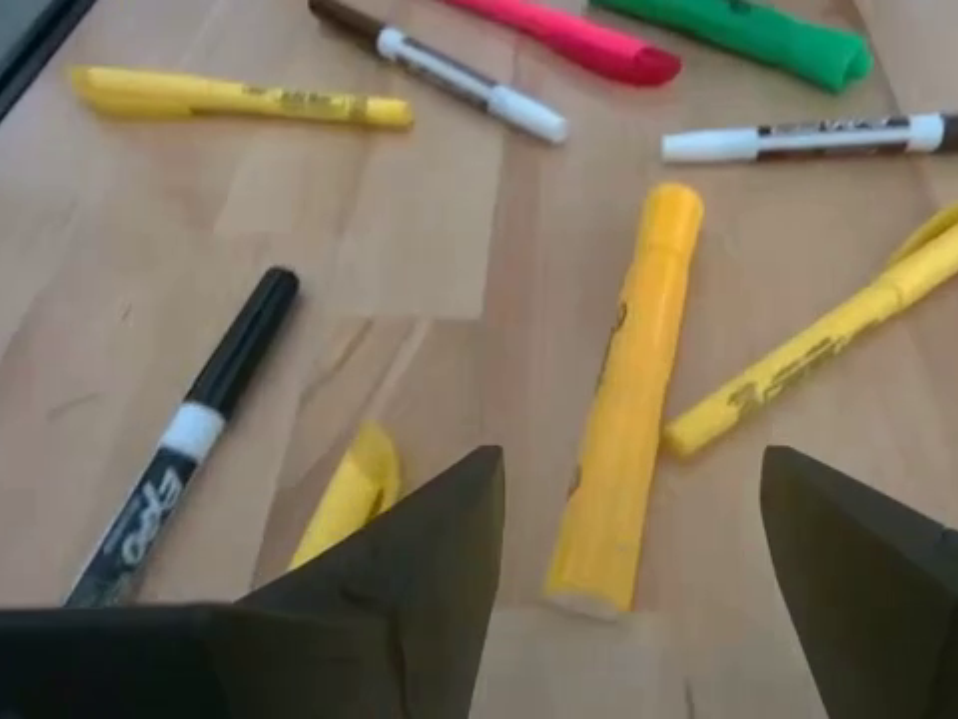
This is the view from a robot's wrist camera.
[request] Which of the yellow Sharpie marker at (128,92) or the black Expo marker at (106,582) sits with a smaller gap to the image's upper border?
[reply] the yellow Sharpie marker
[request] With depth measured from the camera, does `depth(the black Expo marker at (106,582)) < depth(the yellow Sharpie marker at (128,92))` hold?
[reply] yes
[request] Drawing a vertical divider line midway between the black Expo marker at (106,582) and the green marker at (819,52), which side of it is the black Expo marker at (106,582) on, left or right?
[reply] left
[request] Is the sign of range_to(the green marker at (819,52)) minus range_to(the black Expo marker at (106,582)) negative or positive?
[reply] positive
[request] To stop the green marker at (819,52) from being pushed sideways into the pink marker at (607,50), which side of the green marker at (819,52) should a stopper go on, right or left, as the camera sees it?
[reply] left
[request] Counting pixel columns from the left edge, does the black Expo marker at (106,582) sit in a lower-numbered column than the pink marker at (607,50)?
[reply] yes
